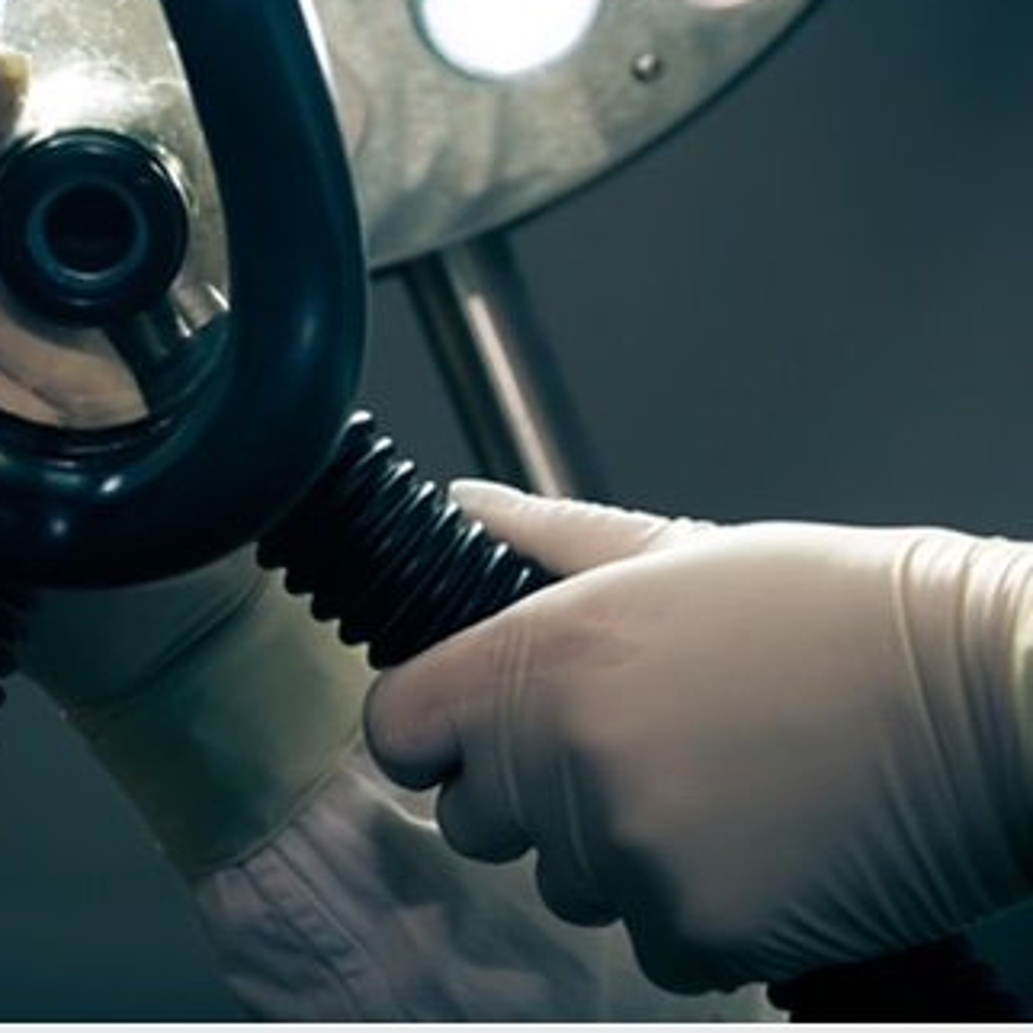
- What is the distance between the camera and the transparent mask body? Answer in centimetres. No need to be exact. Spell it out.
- fifty-seven centimetres
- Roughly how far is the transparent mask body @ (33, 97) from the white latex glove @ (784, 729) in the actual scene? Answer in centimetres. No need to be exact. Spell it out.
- twenty-one centimetres
